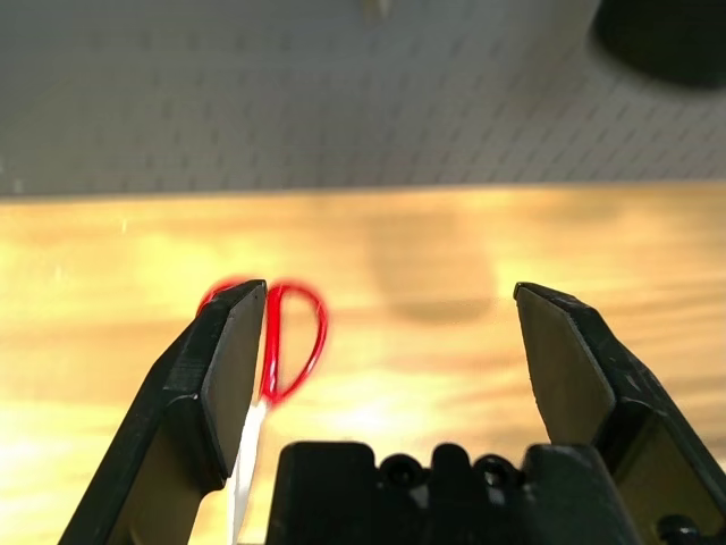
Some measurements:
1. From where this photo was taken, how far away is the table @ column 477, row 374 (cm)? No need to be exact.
around 31 cm
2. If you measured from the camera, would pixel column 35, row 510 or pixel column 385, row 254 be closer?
pixel column 35, row 510
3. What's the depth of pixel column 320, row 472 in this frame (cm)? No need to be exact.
around 6 cm
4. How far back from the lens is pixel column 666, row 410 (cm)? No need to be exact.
around 7 cm
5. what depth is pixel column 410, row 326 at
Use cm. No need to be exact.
around 32 cm
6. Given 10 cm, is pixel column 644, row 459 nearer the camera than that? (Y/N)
Y
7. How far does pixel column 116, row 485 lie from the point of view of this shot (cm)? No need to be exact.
around 6 cm
